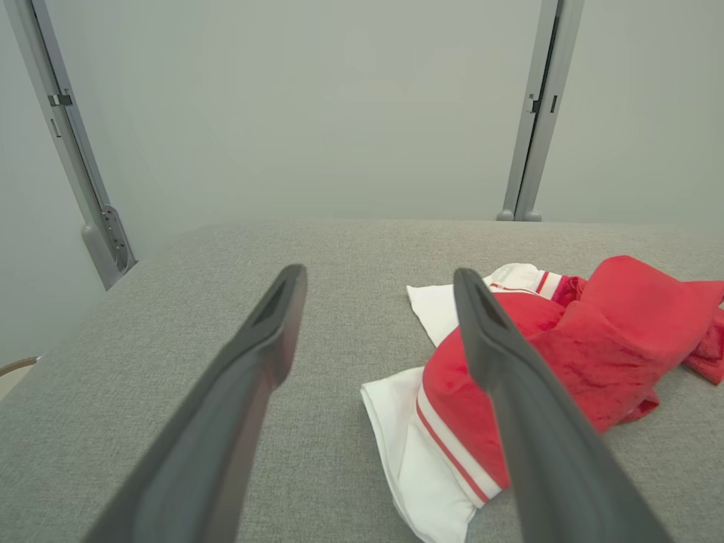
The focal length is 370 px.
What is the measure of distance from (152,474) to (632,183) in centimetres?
105.1

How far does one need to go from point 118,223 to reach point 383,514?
39.36 inches

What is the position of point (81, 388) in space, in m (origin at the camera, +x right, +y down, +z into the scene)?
(-0.221, 0.092, 0.290)

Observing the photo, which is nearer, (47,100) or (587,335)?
(587,335)

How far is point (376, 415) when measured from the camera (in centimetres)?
23.0

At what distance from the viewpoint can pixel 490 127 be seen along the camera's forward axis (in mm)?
790

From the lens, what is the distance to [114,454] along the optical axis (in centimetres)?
24.2

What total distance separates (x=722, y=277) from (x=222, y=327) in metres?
0.53

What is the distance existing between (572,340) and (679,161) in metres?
0.89

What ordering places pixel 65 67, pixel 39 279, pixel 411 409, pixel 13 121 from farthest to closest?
1. pixel 65 67
2. pixel 39 279
3. pixel 13 121
4. pixel 411 409

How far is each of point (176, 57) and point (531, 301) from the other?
0.82 meters

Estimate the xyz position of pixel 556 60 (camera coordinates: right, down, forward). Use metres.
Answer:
(0.392, -0.426, 0.713)

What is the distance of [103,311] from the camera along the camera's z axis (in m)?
0.38

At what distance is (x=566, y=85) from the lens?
28.86 inches

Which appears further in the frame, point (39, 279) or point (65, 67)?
point (65, 67)

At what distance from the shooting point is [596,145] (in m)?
0.79

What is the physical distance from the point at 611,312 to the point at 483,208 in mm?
696

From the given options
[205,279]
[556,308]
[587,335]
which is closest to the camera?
[587,335]

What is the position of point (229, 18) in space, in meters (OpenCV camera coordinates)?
(-0.258, -0.495, 0.698)

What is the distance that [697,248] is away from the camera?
45.3cm

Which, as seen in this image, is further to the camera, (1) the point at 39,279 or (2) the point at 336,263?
(1) the point at 39,279

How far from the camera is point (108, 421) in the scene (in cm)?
26.2

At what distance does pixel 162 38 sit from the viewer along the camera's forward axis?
0.72m
